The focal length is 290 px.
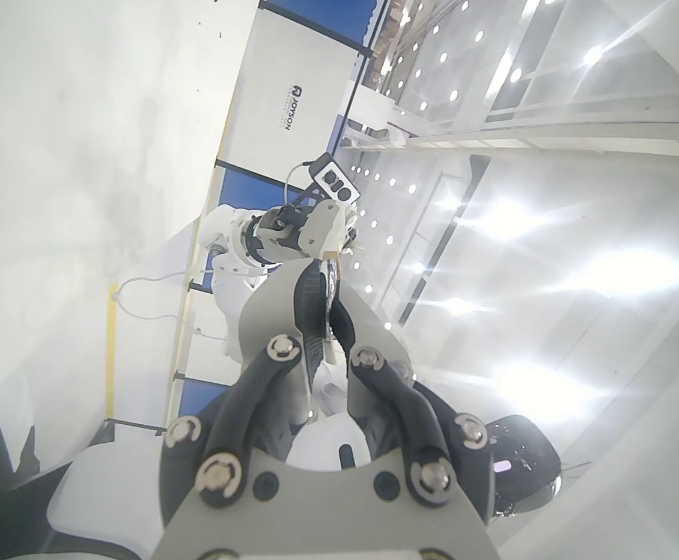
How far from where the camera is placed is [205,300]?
3.808 m

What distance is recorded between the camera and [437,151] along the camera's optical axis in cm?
666.3

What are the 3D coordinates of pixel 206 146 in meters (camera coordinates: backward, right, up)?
(-0.597, -0.280, 0.281)

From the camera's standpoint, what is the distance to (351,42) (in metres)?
2.633

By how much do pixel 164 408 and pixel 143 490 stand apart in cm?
424.1

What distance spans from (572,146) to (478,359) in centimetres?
370.3

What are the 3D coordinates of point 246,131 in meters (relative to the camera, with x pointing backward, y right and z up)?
(-2.930, -0.951, 1.524)

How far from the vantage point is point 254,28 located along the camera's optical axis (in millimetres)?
2544

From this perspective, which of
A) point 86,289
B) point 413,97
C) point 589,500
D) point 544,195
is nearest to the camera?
point 86,289

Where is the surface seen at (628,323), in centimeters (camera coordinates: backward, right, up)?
(-322.5, 338.6, -50.6)

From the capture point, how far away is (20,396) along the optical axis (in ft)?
2.029

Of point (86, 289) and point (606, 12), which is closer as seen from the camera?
point (86, 289)

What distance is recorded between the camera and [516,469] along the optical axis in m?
0.523

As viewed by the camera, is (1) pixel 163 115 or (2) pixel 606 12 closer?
(1) pixel 163 115

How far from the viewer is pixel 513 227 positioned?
5012mm

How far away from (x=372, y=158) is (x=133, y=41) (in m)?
9.401

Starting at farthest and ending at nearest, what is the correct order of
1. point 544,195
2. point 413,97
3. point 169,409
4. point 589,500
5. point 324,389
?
1. point 413,97
2. point 544,195
3. point 169,409
4. point 589,500
5. point 324,389

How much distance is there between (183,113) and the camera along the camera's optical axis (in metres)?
0.427

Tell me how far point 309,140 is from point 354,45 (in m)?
0.927

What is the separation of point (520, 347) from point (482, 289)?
126.3 centimetres

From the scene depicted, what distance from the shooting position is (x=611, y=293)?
11.438 feet

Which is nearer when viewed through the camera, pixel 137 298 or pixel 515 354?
pixel 137 298

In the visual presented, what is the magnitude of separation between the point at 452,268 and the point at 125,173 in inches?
253.49
